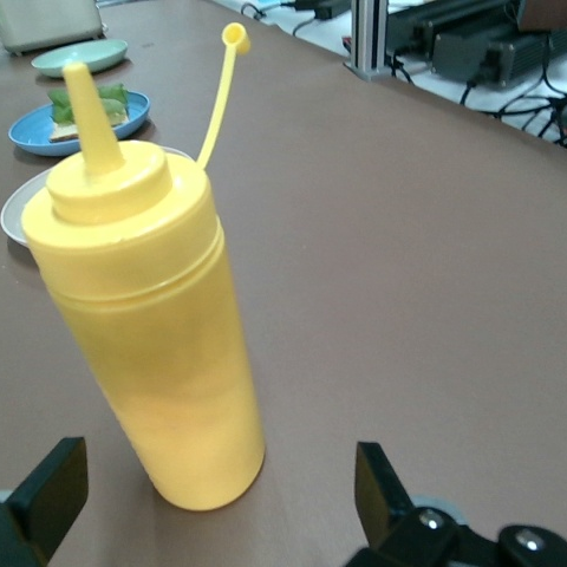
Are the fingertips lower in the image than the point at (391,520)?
No

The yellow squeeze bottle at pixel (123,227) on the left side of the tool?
Yes

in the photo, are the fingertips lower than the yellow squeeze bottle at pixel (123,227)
Yes

